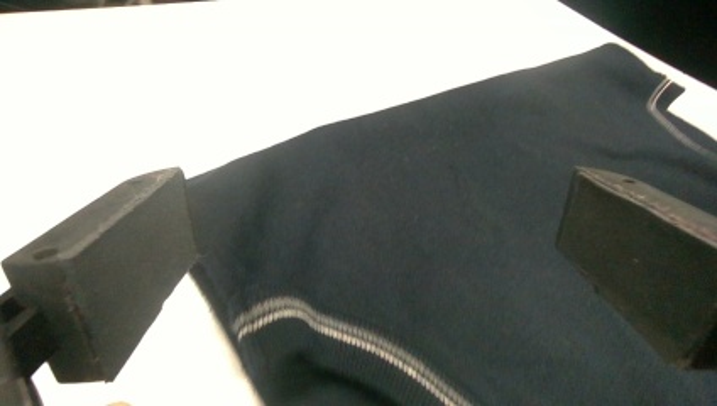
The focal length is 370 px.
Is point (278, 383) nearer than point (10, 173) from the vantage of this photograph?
Yes

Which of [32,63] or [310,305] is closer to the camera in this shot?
[310,305]

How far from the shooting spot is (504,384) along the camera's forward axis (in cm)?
17.7

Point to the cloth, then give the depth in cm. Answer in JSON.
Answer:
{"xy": [423, 235], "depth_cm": 22.7}

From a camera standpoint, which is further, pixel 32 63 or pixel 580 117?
pixel 580 117

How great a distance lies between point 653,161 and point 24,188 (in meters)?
0.470

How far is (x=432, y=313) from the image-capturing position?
194 mm

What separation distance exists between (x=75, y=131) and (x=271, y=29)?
8.09 inches

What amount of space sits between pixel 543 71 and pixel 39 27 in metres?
0.468

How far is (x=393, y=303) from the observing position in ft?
0.634

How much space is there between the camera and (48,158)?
0.216 m

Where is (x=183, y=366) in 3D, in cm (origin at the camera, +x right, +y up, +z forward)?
(-7.7, -7.2, 16.1)

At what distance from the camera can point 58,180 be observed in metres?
0.207

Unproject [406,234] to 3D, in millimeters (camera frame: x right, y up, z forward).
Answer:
(29, -19, 226)

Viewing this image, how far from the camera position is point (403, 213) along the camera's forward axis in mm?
235

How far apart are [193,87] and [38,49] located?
0.119m

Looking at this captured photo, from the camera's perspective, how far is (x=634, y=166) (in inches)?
12.58

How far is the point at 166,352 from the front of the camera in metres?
0.163
